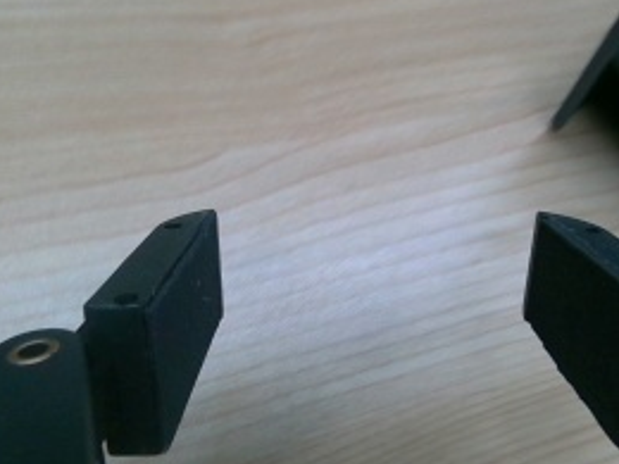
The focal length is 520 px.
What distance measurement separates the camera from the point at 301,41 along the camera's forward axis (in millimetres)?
192

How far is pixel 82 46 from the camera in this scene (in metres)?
0.181

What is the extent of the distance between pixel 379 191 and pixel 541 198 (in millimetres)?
54

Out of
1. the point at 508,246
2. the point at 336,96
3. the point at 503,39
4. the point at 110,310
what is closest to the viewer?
the point at 110,310

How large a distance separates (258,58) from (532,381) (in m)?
0.138

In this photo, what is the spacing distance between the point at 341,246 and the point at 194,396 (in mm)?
57

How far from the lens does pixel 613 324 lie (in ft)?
0.236

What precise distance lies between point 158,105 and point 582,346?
143 mm

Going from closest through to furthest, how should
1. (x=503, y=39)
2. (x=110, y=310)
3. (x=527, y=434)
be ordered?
1. (x=110, y=310)
2. (x=527, y=434)
3. (x=503, y=39)

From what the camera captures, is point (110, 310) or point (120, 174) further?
point (120, 174)

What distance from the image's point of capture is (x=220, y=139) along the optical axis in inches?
6.55

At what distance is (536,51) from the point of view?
201 mm

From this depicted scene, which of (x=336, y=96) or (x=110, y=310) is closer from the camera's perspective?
(x=110, y=310)

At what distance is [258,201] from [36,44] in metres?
0.100

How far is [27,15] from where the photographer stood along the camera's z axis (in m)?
0.186

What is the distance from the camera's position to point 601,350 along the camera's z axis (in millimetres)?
75

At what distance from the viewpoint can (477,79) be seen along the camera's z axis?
0.190 m

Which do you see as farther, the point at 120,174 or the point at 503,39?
the point at 503,39

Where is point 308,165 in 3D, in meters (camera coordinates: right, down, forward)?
(0.000, -0.021, 0.164)

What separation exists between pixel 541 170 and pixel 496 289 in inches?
1.98

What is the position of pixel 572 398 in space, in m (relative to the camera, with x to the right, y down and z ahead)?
(0.069, 0.044, 0.133)

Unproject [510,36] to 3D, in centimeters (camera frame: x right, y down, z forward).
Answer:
(8.1, -7.9, 20.4)

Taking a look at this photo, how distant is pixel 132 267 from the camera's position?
7.5cm
